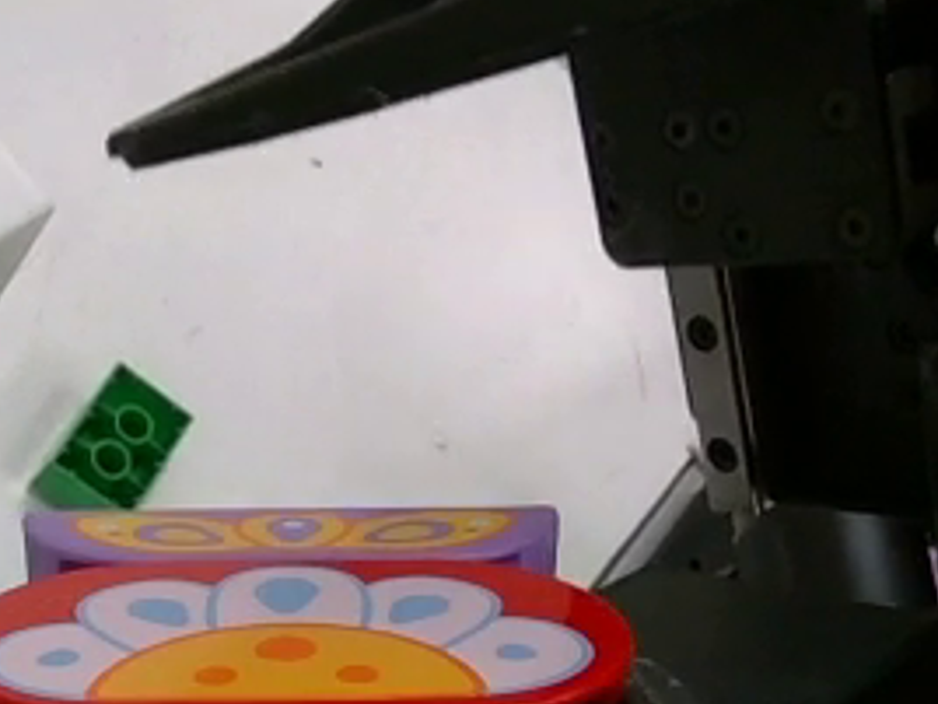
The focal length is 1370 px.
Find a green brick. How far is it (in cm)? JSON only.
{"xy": [131, 429], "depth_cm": 45.8}
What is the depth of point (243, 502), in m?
0.489
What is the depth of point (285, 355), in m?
0.521
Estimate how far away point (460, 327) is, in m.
0.575
